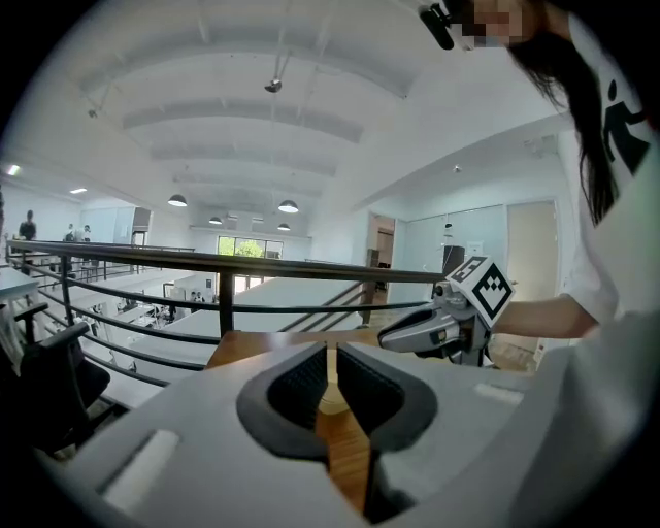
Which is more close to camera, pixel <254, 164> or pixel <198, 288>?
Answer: pixel <254, 164>
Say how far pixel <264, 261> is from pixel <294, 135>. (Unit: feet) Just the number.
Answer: 11.1
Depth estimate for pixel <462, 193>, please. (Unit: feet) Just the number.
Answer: 7.8
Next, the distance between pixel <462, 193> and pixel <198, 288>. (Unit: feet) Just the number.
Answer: 28.7
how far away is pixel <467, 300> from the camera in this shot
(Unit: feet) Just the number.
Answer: 0.5
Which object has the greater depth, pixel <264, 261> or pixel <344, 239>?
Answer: pixel <344, 239>
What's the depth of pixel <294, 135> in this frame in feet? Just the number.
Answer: 8.6
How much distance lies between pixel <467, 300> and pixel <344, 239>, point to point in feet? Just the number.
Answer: 11.9
